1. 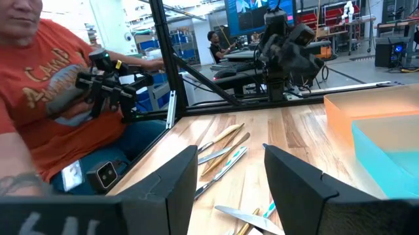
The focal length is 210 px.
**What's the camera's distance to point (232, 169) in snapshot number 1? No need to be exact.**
Approx. 41 cm

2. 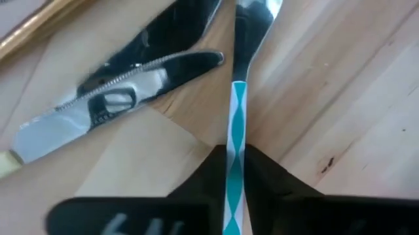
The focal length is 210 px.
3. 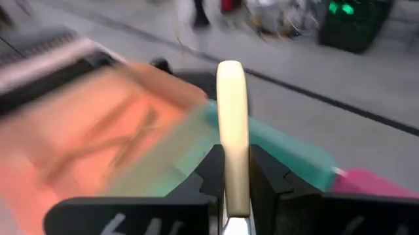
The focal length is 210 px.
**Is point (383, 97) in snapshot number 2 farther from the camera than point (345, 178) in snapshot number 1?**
No

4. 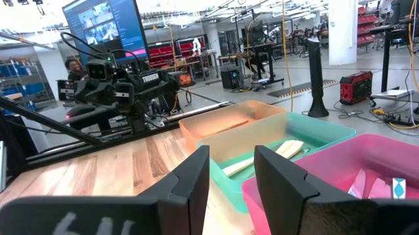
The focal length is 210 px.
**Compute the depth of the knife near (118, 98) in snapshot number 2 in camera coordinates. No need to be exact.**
Approx. 10 cm

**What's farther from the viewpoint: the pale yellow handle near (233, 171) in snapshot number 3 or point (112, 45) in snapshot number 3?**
Point (112, 45) in snapshot number 3

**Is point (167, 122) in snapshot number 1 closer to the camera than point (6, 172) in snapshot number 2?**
No

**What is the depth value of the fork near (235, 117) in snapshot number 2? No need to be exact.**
Approx. 10 cm

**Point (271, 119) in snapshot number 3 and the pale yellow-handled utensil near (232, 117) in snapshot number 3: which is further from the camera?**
Point (271, 119) in snapshot number 3

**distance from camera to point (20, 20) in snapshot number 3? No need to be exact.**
Approx. 311 cm

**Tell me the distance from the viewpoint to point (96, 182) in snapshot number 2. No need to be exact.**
Approx. 11 cm

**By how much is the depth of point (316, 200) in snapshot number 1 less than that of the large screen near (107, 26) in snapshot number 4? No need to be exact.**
128 cm

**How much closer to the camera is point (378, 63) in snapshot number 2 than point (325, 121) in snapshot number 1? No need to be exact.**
42 cm

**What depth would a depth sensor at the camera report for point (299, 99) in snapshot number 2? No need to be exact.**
Approx. 10 cm

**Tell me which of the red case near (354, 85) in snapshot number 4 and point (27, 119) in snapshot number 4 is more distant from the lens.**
The red case near (354, 85) in snapshot number 4

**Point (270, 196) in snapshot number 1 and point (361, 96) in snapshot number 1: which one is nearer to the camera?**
Point (270, 196) in snapshot number 1

